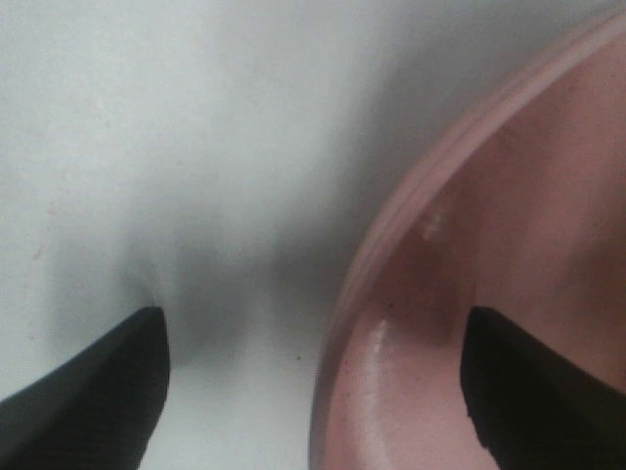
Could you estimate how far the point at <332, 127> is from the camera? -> about 0.116 m
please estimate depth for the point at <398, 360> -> about 0.129 m
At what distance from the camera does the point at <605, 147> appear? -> about 0.118 m
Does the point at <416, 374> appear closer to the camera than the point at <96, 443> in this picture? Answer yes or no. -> no
